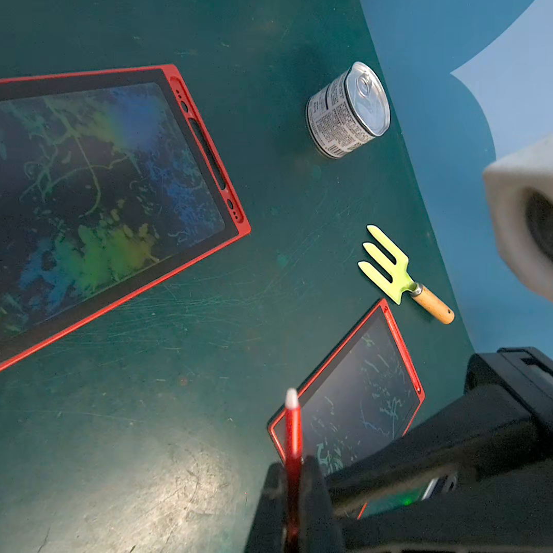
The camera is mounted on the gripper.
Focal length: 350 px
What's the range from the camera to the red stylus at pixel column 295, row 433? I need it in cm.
About 9.7 centimeters.
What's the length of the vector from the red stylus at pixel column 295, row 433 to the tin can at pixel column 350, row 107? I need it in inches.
I'd say 12.8 inches.
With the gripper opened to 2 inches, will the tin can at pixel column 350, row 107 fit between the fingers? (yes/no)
no
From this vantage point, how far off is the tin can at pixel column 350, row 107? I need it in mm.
349 millimeters from the camera.
